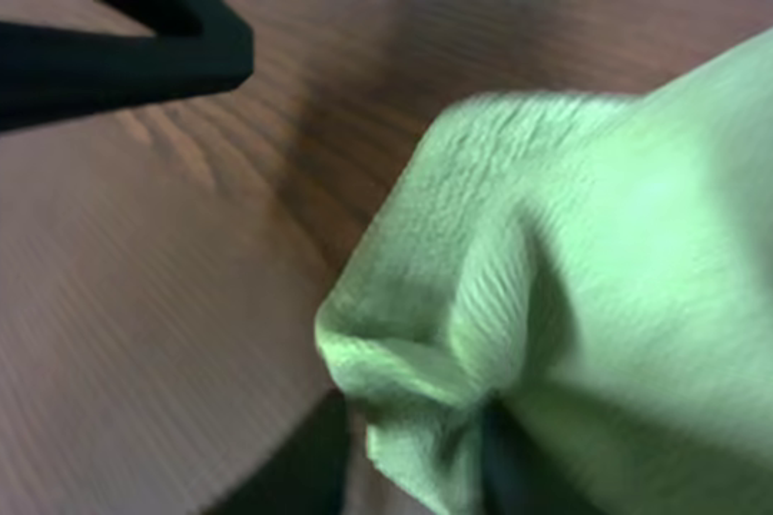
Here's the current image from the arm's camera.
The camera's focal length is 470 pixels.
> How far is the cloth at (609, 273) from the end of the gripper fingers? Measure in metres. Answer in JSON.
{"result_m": 0.063}
